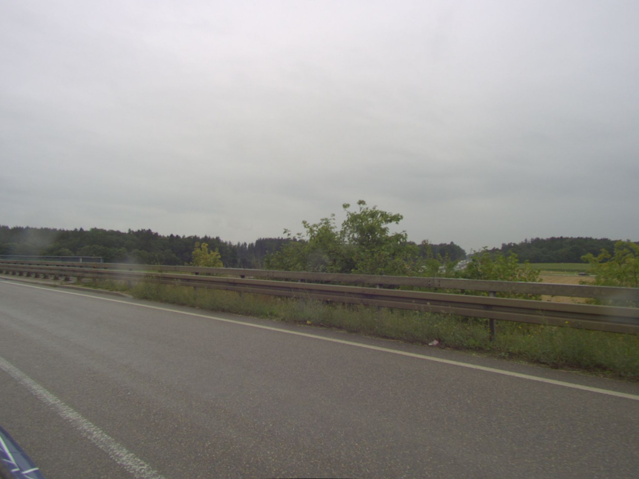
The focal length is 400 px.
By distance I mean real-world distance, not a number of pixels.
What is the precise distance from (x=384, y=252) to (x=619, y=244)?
5155mm

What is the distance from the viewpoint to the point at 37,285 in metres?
16.6

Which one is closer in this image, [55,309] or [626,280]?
[626,280]

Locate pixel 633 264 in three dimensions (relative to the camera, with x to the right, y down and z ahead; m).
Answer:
(6.14, 0.47, 7.89)

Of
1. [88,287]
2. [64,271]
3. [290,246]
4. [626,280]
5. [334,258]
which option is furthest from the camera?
[64,271]

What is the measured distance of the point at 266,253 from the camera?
1393 centimetres

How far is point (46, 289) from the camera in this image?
1502cm

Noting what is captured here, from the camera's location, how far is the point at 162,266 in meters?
12.1

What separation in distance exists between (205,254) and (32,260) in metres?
11.2

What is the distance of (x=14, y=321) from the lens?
813 cm

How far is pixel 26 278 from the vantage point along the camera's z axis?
2046cm

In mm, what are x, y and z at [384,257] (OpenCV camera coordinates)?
(1717, 470, 10562)

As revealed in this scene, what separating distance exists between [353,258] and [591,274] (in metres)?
5.70

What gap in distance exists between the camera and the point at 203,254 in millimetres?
20316

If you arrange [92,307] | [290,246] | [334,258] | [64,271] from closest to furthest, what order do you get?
1. [92,307]
2. [334,258]
3. [290,246]
4. [64,271]

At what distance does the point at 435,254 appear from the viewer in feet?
32.8

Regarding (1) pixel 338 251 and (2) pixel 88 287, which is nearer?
(1) pixel 338 251

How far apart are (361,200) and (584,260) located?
19.8 ft

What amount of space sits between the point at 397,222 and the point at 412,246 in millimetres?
892

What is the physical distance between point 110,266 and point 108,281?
1.02m

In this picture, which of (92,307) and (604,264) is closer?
(604,264)

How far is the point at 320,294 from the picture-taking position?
7766mm

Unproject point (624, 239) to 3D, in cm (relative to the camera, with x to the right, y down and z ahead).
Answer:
(608, 0, 803)
